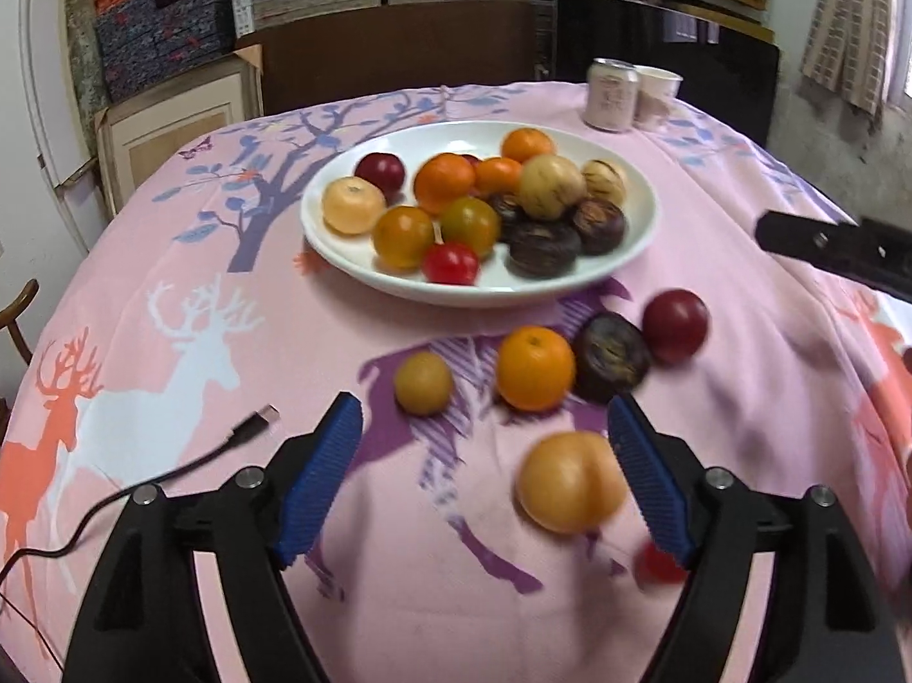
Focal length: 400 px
As the crow flies, the pink deer-print counter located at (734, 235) to the white oval plate located at (644, 209) is 11.6 cm.
The camera sees the round yellow-orange fruit located at (570, 482) at a depth of 12.8 cm.
The dark purple wrinkled fruit located at (612, 357) lies at a distance from the loose bright orange citrus located at (535, 368) of about 4.4 cm.
In camera coordinates, the small tan fruit located at (424, 383) has a depth of 16.7 cm.
The camera depth at the dark purple wrinkled fruit located at (612, 357) is 18.0 cm.
The physical width of the small tan fruit located at (424, 383) comes out to 2.7 cm.
Looking through the camera, the loose bright orange citrus is about 16.2 cm away.
To fit around the loose bright orange citrus, the fingers should spread 3.5 cm.
